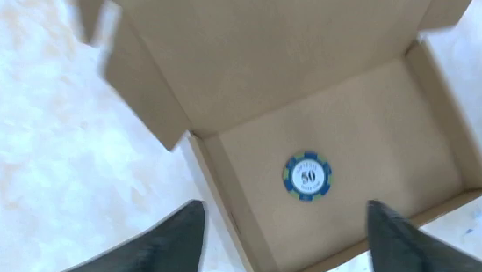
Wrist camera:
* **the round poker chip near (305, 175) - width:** 4.0 centimetres
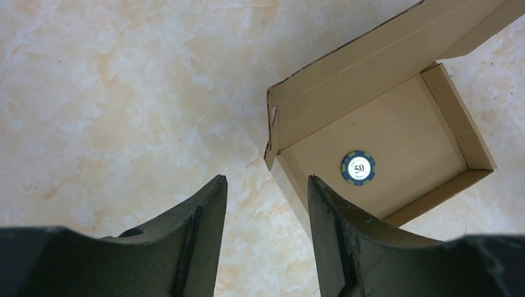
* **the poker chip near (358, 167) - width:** 3.8 centimetres
